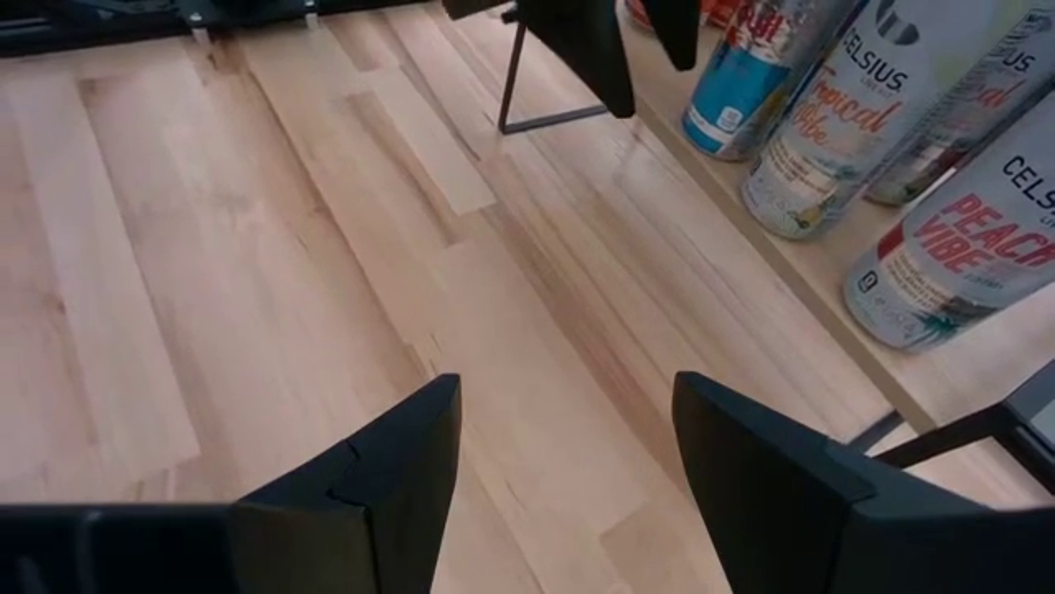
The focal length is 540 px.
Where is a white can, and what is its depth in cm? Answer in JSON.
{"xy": [961, 261], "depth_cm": 22.5}
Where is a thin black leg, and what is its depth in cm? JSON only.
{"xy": [587, 113], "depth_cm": 56.9}
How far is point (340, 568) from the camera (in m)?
0.053
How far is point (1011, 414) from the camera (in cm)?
23.7
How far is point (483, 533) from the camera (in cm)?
32.5
